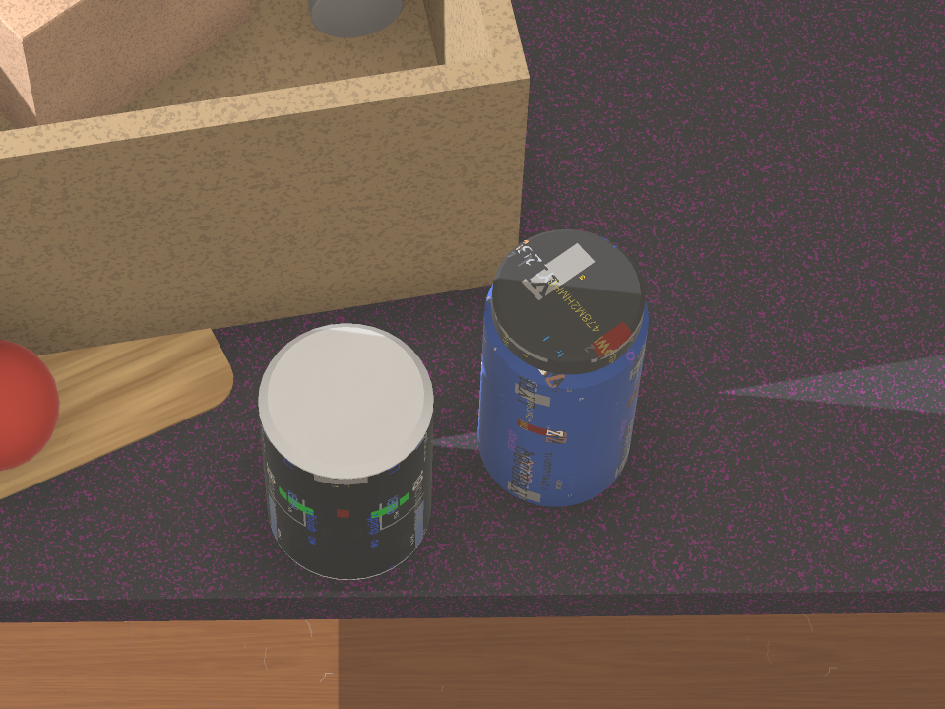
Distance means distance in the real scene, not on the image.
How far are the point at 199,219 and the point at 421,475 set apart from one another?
0.151 meters

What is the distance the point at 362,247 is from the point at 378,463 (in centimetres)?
14.9

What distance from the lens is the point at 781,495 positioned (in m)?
1.330

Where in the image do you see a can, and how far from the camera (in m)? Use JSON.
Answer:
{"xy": [347, 450], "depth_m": 1.213}

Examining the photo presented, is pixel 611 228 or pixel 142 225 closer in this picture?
pixel 142 225

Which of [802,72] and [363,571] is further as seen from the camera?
[802,72]

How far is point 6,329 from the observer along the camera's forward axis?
1.329 m

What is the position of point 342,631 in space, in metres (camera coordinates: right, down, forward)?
(-0.103, 0.218, 2.295)

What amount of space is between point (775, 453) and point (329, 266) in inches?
8.75

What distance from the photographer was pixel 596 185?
1409mm

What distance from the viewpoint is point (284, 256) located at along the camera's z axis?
132.1cm

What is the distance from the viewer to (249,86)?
4.687ft

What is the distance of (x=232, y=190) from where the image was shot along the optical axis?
49.77 inches

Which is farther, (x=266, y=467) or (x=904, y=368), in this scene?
(x=904, y=368)

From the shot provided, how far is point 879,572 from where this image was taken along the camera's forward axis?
51.69 inches

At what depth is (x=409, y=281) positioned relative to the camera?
1362 millimetres

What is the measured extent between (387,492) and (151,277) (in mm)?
164

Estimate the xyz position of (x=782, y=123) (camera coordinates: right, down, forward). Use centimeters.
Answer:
(15.2, -11.3, 142.9)
